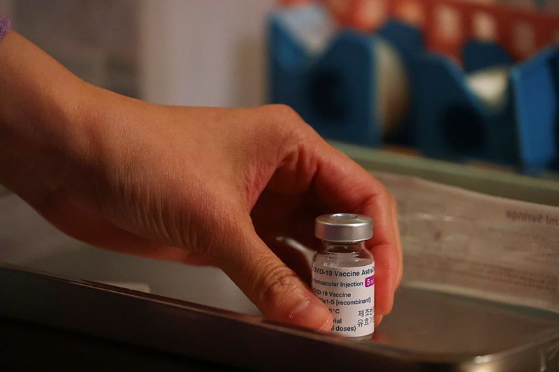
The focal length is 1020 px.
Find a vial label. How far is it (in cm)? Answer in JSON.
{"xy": [347, 297], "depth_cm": 35.8}
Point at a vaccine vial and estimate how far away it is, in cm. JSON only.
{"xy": [346, 273], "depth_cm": 35.5}
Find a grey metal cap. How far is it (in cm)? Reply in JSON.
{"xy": [343, 227], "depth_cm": 36.2}
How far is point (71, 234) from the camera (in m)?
0.456
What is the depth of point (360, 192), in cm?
42.6
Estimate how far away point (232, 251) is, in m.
0.370
